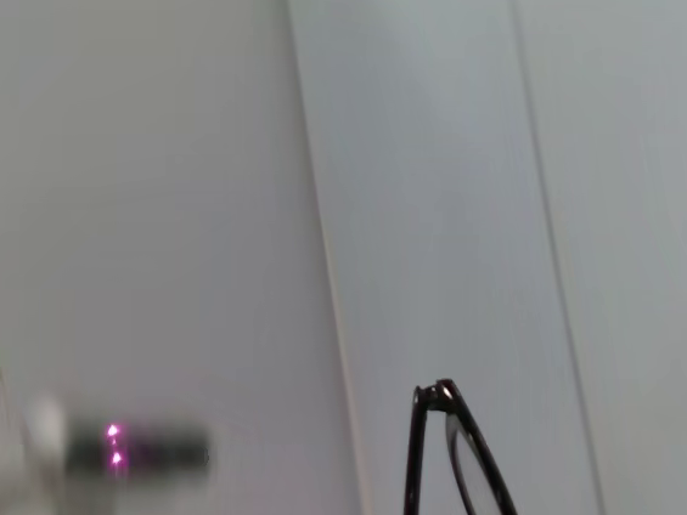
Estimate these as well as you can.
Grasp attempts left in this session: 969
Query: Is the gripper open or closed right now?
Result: I can't tell, because no gripper fingers are clearly visible in this view.
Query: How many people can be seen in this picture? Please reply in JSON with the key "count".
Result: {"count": 0}
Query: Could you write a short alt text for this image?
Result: A tilted view of pale panels with a thin, shiny black frame at the bottom and a blurry dark object with pink glints at lower left.
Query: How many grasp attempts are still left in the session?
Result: 969 grasp attempts
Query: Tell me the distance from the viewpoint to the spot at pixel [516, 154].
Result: 55.4 cm
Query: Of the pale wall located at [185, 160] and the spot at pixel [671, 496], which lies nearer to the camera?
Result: the spot at pixel [671, 496]
